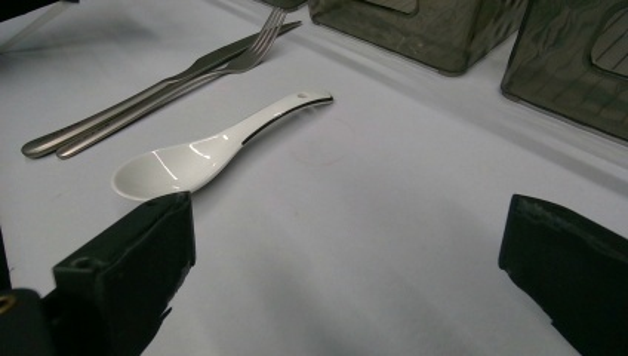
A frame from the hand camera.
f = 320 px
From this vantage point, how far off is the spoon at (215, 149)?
The depth of the spoon at (215, 149) is 7 inches.
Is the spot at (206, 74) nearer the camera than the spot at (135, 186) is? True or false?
False
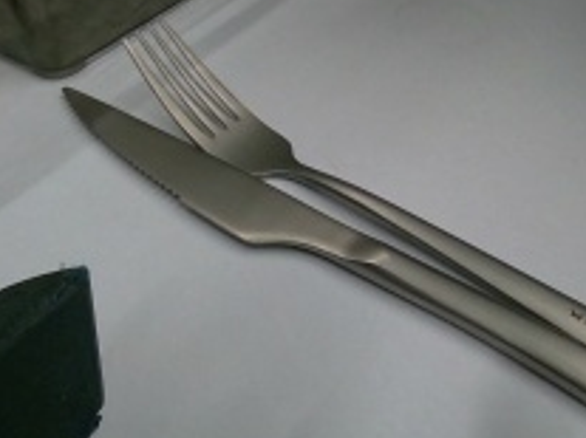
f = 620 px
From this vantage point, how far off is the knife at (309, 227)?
The depth of the knife at (309, 227) is 7 inches.
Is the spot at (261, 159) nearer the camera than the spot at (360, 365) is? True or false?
False
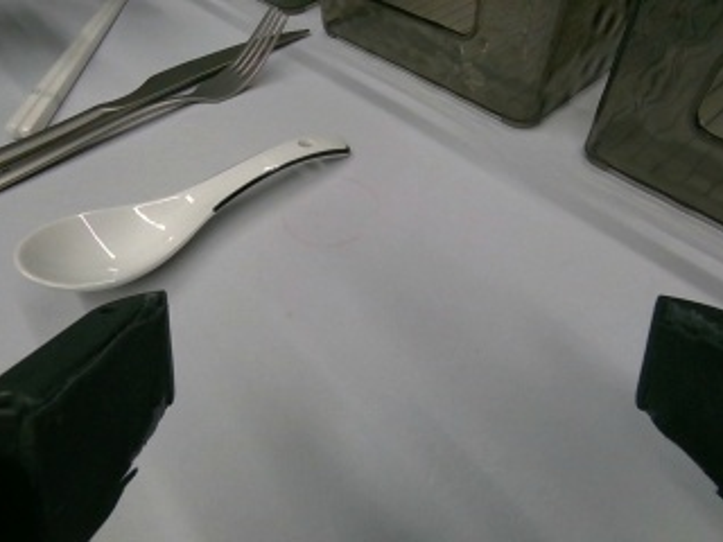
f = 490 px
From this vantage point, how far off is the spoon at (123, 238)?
The depth of the spoon at (123, 238) is 7 inches.
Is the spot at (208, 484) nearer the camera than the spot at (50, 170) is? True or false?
True
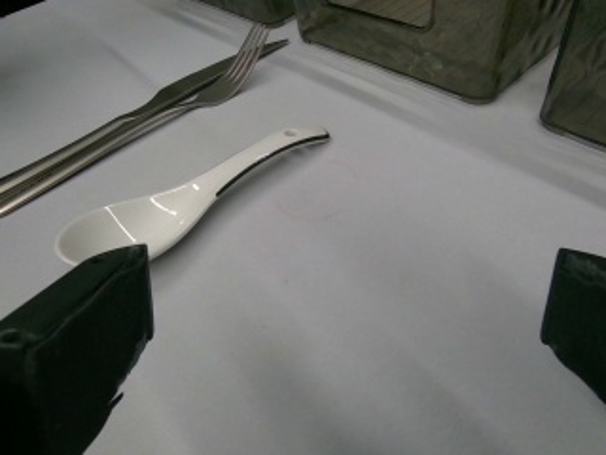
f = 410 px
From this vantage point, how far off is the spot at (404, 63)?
The depth of the spot at (404, 63) is 9 inches.
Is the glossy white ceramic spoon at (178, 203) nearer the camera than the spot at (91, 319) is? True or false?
False
